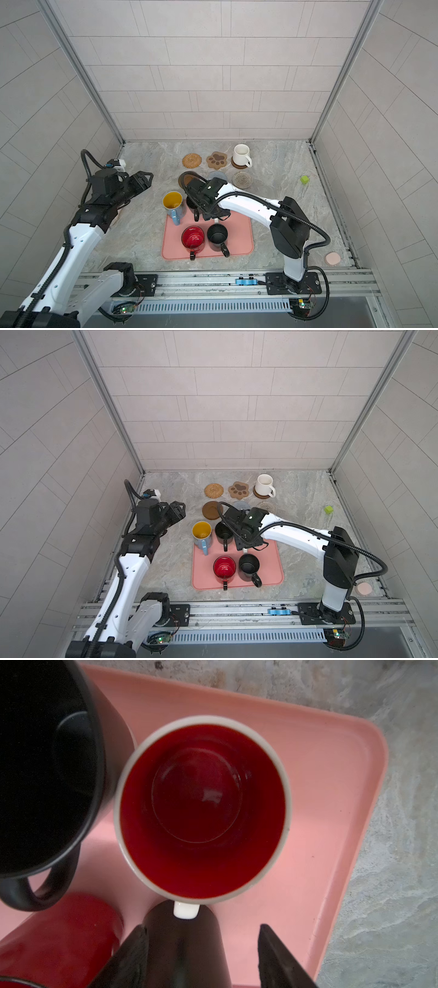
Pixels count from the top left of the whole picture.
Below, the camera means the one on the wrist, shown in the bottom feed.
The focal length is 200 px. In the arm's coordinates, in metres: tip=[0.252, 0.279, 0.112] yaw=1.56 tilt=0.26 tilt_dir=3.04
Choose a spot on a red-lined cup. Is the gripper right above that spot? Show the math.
Red-lined cup: at (202, 811)
Where the gripper would land: (193, 855)
Offset right in the image ≈ 0.008 m
Offset up in the image ≈ 0.041 m
Image right, in the arm's axes = (cos(yaw), sin(yaw)) = (cos(1.56), sin(1.56)) = (0.011, 1.000)
Image up, in the arm's axes = (-sin(yaw), cos(yaw)) = (-1.000, 0.011)
Move = offset right × image right + offset up × image up = 0.008 × (0.011, 1.000) + 0.041 × (-1.000, 0.011) = (-0.041, 0.008) m
New position = tip + move = (0.252, 0.279) + (-0.041, 0.008) = (0.211, 0.287) m
Length of the move = √((-0.041)² + 0.008²) = 0.042 m
Lined up (within 0.02 m)? 0.042 ≥ 0.02, so no
